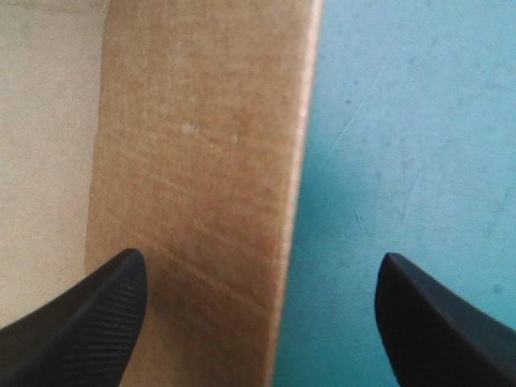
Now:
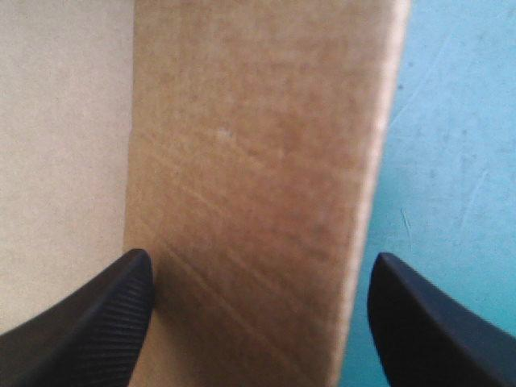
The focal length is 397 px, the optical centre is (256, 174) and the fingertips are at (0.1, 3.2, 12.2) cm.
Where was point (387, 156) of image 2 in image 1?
[340, 159]
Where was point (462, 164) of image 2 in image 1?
[402, 166]
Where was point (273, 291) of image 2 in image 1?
[231, 245]
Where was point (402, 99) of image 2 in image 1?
[351, 111]
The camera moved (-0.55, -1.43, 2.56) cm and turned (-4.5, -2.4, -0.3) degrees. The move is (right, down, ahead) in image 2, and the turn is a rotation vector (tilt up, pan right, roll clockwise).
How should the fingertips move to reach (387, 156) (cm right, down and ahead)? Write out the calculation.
Match in image 1: (340, 159)
Lens distortion: small
Without the rotation = (340, 159) rotated by (4.5, 2.4, 0.3) degrees = (358, 128)
Disparity in x = 358 - 387 = -29 px
Pixels from centre = 358 - 256 = 102 px
Depth = (focal length * move right - pixels from centre * move ahead) / disparity = (397 * (-0.55) - 102 * 2.56) / (-29) = (-218.35 - 261.12) / (-29) = -479.47 / (-29) = 16.5 cm
Right of the camera = (x - centre x) * depth / focal length = (387 - 256) * 16.5 / 397 = 5.4 cm
Down from the camera = (y - centre y) * depth / focal length = (156 - 174) * 16.5 / 397 = -0.7 cm
From the fingertips = (right, down, depth) - fingertips = (5.4, -0.7, 16.5) - (0.1, 3.2, 12.2) = (5.3, -3.9, 4.3) cm
Between the fingers? no
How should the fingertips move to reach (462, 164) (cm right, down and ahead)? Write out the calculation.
Match in image 1: (402, 166)
Lens distortion: small
Without the rotation = (402, 166) rotated by (4.5, 2.4, 0.3) degrees = (422, 135)
Disparity in x = 422 - 462 = -40 px
Pixels from centre = 422 - 256 = 166 px
Depth = (focal length * move right - pixels from centre * move ahead) / disparity = (397 * (-0.55) - 166 * 2.56) / (-40) = (-218.35 - 424.96) / (-40) = -643.31 / (-40) = 16.1 cm
Right of the camera ≈ 8.2 cm
Down from the camera ≈ -0.4 cm
From the fingertips = (right, down, depth) - fingertips = (8.2, -0.4, 16.1) - (0.1, 3.2, 12.2) = (8.1, -3.6, 3.9) cm
Between the fingers? no
